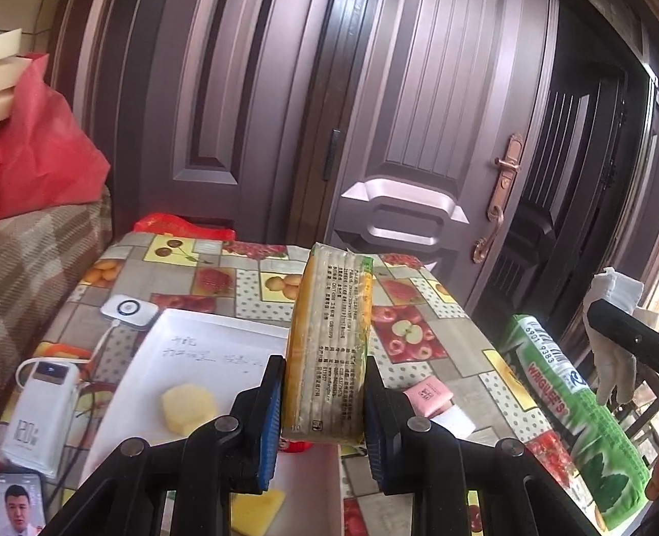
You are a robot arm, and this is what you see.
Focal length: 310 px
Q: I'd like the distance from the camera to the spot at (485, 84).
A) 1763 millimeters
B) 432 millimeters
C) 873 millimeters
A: C) 873 millimeters
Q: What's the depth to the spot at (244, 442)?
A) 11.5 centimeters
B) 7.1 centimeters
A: B) 7.1 centimeters
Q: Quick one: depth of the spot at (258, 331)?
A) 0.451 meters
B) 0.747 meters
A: A) 0.451 meters
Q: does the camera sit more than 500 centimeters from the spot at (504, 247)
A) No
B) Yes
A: A) No
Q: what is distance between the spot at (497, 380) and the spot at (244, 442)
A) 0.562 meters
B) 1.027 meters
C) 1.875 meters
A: A) 0.562 meters
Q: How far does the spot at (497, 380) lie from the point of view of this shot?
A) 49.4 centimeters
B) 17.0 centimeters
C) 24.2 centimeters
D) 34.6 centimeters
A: A) 49.4 centimeters
